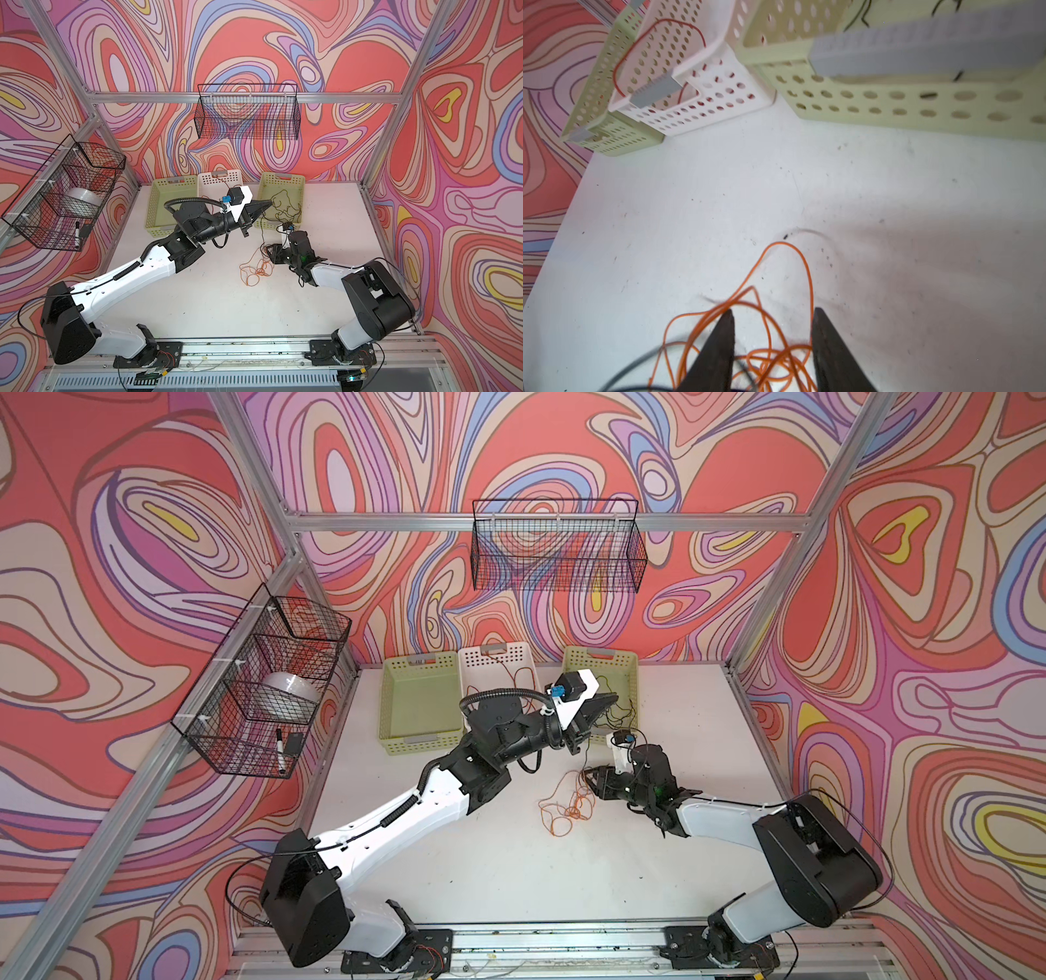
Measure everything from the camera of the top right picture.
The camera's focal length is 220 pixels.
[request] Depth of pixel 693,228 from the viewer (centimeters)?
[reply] About 23.7 centimetres.
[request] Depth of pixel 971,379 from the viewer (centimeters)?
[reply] About 10.8 centimetres.
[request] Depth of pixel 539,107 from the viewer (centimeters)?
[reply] About 47.4 centimetres.
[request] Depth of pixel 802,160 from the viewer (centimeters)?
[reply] About 19.2 centimetres.
